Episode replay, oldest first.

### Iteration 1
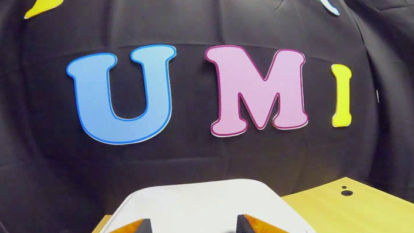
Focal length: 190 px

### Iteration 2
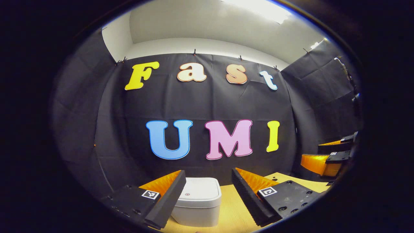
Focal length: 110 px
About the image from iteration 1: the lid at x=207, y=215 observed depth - 18.0 centimetres
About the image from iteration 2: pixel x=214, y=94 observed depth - 72.4 centimetres
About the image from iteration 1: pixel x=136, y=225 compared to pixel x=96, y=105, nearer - pixel x=136, y=225
